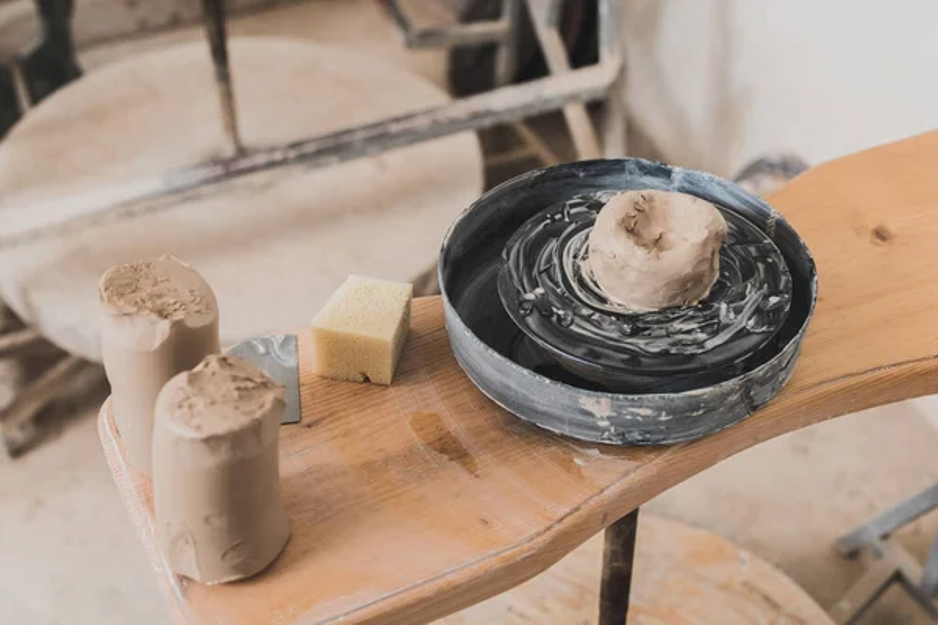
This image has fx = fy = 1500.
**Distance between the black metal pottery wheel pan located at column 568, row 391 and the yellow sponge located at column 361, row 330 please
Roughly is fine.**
0.2m.

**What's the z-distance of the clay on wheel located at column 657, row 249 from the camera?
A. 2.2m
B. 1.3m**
B.

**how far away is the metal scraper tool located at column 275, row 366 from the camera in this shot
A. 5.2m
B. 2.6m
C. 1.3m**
C.

